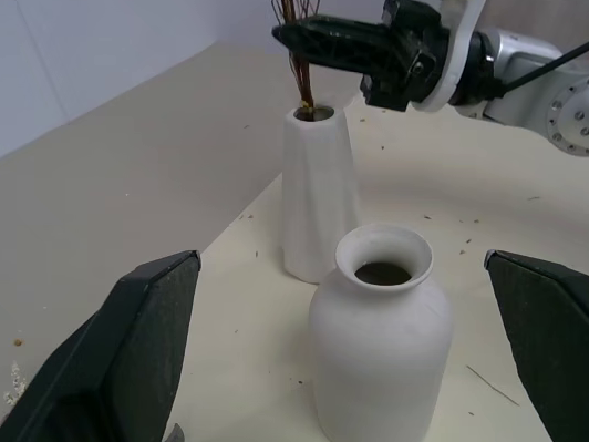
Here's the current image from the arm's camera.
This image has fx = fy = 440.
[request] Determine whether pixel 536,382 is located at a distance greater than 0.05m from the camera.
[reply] yes
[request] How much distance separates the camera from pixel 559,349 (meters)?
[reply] about 0.08m
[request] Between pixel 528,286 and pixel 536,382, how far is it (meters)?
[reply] about 0.02m
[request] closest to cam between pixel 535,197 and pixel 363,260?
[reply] pixel 363,260
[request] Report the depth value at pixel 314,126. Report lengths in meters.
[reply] about 0.30m
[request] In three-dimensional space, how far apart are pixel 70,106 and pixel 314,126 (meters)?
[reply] about 0.55m
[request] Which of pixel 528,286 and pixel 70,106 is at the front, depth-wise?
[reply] pixel 528,286
